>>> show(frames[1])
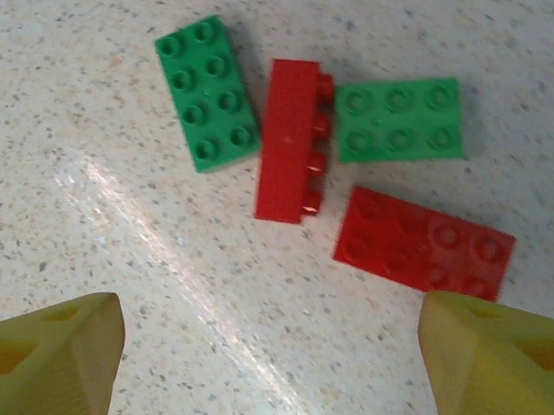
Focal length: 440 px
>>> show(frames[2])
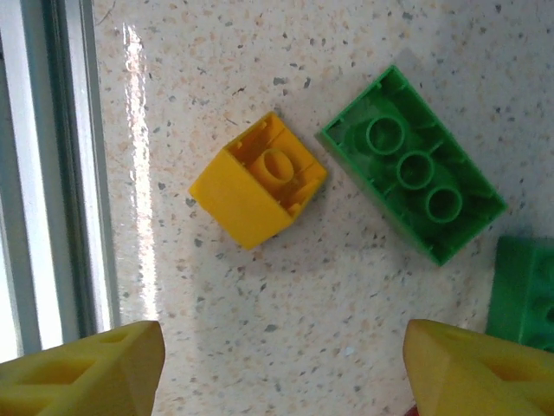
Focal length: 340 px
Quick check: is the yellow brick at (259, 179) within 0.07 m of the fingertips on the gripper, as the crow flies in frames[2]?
yes
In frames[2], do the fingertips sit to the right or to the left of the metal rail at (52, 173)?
right
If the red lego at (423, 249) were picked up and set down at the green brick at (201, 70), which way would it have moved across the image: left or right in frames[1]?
left
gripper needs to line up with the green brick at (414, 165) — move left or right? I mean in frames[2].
right
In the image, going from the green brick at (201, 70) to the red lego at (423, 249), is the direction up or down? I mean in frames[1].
down
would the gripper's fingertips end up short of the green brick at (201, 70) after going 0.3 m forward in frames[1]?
no
